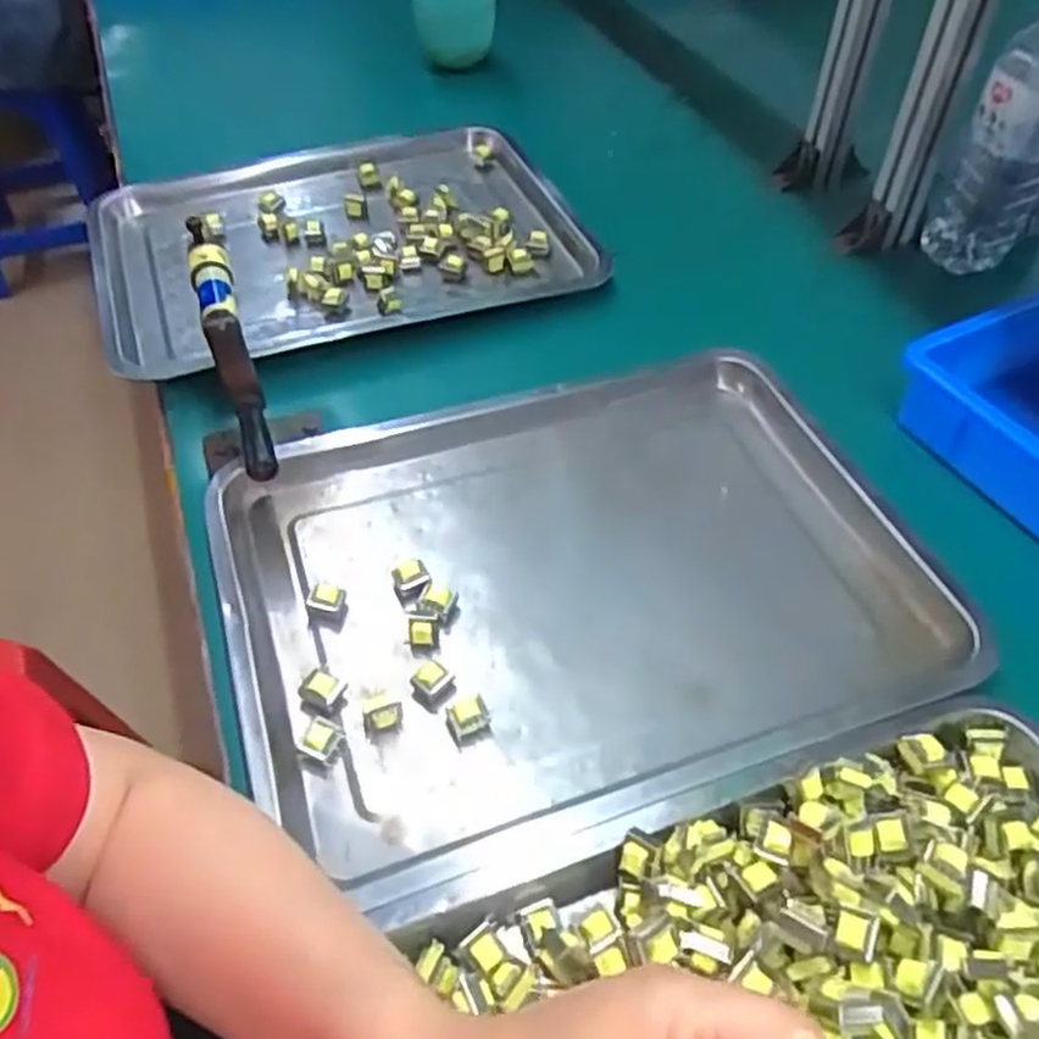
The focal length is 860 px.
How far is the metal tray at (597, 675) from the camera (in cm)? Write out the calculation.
Opposite edges: (248, 790), (920, 550)
Physical size ~ 42.5 cm
Apparent size = sqrt((920 - 248)**2 + (790 - 550)**2) = 714 px
Depth = focal length * physical size / apparent size = 860 * 42.5 / 714 = 51.2 cm
